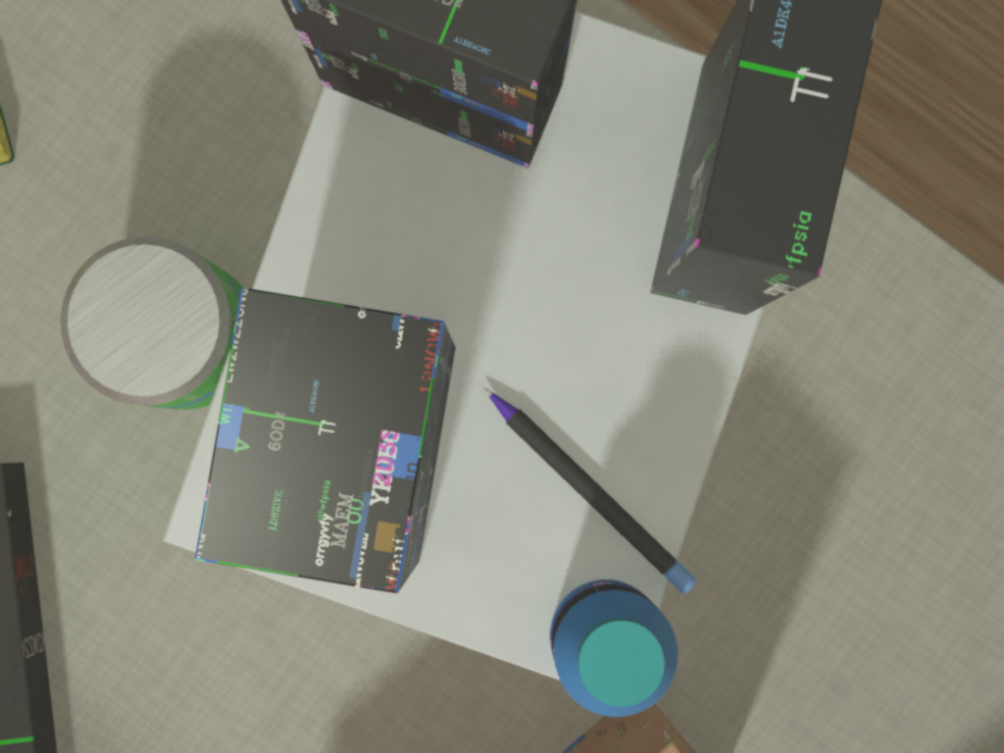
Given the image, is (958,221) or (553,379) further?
(958,221)

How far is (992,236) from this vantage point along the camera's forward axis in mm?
1667

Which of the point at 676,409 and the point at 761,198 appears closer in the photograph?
the point at 761,198

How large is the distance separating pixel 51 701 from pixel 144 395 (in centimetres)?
19.4

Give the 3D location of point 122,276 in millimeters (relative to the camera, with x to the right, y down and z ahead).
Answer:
(-165, -44, 807)

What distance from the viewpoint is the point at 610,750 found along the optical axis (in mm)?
819

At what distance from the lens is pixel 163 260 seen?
31.77 inches

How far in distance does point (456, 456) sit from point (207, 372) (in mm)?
130

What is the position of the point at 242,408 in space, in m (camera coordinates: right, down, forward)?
(-0.082, 0.010, 0.585)

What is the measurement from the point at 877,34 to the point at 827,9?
1.137 meters

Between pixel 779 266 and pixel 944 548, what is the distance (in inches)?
14.97

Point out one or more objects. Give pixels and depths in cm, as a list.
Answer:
- pen (594,494): 73.9 cm
- can (150,323): 80.6 cm

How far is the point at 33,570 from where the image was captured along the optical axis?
0.906 meters

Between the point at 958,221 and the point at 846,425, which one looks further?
the point at 958,221

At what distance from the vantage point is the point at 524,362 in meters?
0.749

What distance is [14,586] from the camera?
869 millimetres

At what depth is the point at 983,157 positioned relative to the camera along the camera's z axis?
1.670m

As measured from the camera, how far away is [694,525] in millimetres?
913
